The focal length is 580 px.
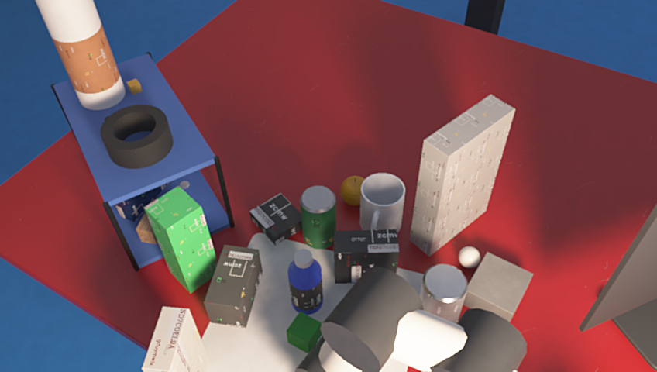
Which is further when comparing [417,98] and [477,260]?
[417,98]

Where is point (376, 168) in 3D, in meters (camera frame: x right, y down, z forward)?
(0.105, -0.038, 1.286)

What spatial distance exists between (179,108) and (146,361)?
503mm

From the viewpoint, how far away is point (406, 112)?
1404mm

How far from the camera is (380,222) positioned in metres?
1.117

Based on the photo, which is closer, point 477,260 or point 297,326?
point 297,326

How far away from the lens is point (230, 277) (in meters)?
1.020

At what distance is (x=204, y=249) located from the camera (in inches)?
40.95

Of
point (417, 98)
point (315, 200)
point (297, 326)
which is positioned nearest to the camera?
point (297, 326)

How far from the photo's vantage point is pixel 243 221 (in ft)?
3.924

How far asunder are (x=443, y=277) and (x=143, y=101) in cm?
66.2

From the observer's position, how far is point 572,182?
1247mm

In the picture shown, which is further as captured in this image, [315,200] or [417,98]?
[417,98]

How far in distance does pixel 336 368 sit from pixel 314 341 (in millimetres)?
219

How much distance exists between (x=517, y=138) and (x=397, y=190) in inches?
14.69

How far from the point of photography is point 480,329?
67.7 cm

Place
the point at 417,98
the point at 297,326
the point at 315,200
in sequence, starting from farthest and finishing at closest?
1. the point at 417,98
2. the point at 315,200
3. the point at 297,326

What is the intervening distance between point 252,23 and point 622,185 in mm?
1048

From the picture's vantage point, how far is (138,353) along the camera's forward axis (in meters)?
1.951

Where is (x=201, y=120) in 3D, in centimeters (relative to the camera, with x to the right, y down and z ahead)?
(-30.5, -15.7, 140.0)

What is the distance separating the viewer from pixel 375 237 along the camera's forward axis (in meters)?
1.038

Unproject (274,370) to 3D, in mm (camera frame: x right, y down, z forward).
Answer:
(-91, 311, 983)

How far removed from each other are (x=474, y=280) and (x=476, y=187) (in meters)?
0.174
